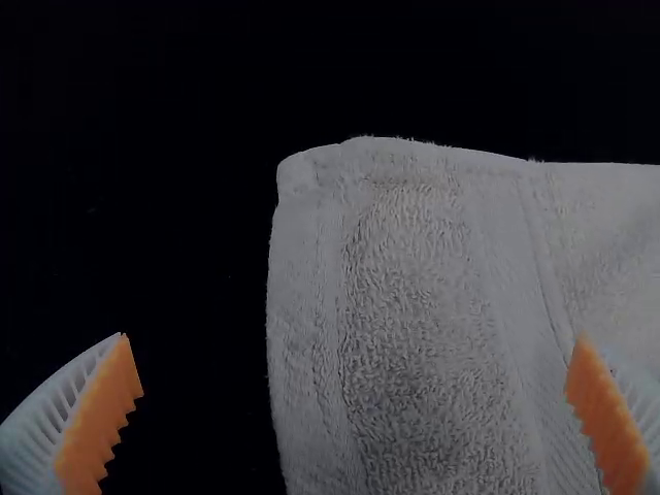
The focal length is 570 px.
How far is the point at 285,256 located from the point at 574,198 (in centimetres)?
10.1

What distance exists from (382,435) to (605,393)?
0.177 feet

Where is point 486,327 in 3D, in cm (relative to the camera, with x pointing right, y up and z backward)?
(3.4, -1.9, -15.0)

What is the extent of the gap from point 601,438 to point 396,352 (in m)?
0.06

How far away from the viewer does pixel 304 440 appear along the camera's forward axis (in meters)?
0.12

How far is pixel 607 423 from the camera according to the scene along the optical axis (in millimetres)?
100

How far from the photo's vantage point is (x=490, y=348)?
0.482 feet

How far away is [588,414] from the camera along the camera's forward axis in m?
0.11

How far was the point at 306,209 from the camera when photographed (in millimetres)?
153

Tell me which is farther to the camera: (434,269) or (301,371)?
(434,269)

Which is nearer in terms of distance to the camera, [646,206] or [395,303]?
[395,303]

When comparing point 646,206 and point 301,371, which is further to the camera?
point 646,206

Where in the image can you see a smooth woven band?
(514, 288)

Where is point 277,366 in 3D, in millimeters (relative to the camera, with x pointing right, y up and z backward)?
(-19, -26, -131)

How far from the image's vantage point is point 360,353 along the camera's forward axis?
0.453ft

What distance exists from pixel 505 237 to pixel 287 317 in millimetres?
70

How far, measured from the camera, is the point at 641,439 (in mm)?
87

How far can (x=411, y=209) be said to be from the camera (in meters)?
0.16
